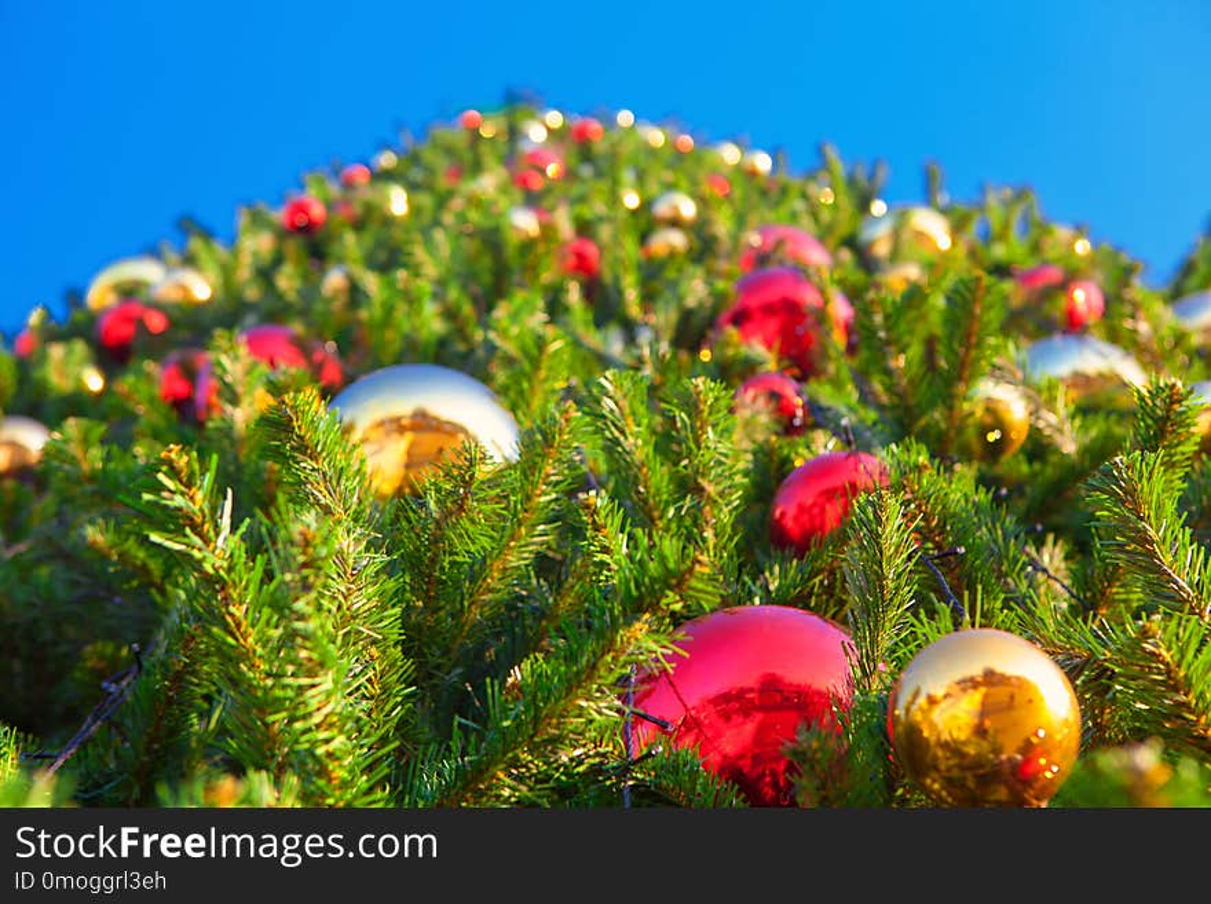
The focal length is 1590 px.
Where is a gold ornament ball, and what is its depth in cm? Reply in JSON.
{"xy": [421, 421], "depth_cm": 130.0}
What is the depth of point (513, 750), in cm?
88.7
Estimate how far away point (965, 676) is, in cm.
84.9
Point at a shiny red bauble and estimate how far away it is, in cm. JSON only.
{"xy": [747, 694], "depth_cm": 96.7}
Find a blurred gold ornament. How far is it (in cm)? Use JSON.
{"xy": [984, 721], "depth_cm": 84.6}
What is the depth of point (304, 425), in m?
1.01
